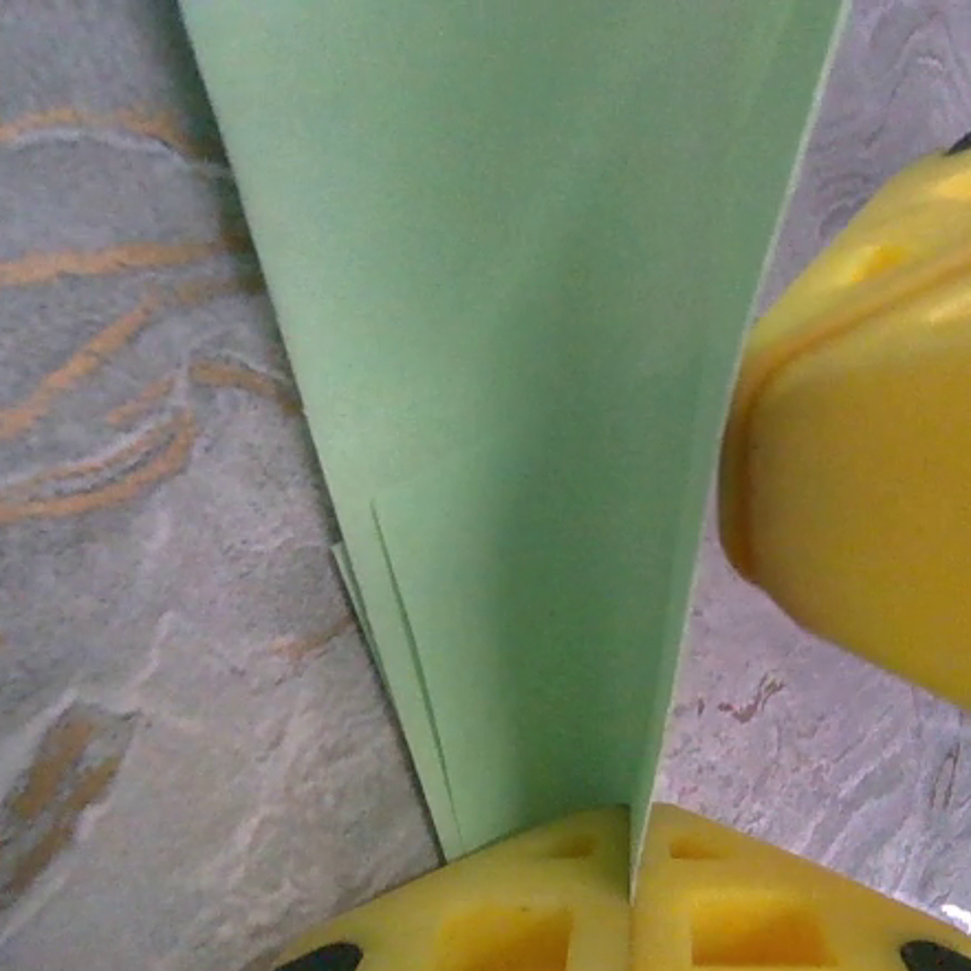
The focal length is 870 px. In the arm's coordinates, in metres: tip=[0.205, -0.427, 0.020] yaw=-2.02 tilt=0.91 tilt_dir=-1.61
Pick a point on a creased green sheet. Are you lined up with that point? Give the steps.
Creased green sheet: pixel (509, 203)
Spot straight below the gripper: (583, 838)
Error right in the picture: about -0.016 m
Error up in the picture: about 0.065 m
Picture right, in the arm's axes = (cos(yaw), sin(yaw)) = (cos(-2.02), sin(-2.02)) = (-0.434, -0.901)
Picture up, in the arm's axes = (-sin(yaw), cos(yaw)) = (0.901, -0.434)
Move = error right * picture right + error up * picture up = -0.016 * (-0.434, -0.901) + 0.065 * (0.901, -0.434) = (0.066, -0.014) m
Target = tip + move = (0.205, -0.427) + (0.066, -0.014) = (0.271, -0.441) m
Length of the move = sqrt(0.066^2 + (-0.014)^2) = 0.067 m
Lined up (within 0.02 m)? 0.067 >= 0.02, so no
